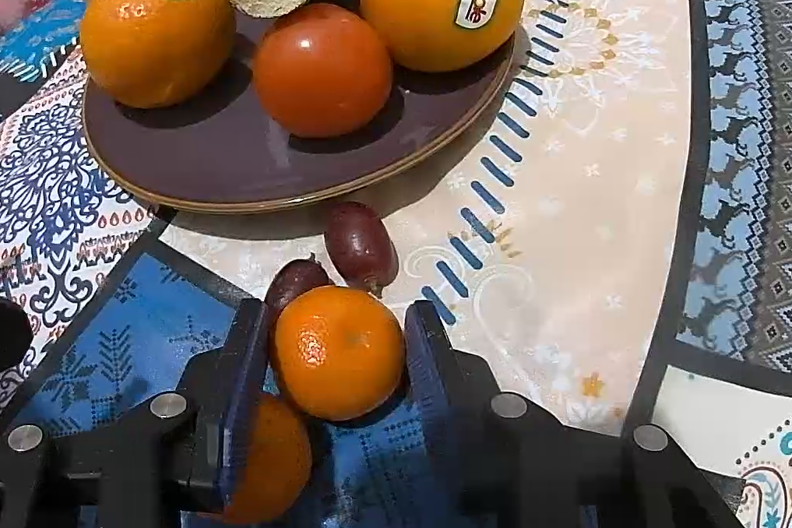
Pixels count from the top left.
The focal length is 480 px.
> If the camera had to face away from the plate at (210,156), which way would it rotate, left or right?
right
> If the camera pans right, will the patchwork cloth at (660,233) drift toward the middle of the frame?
yes
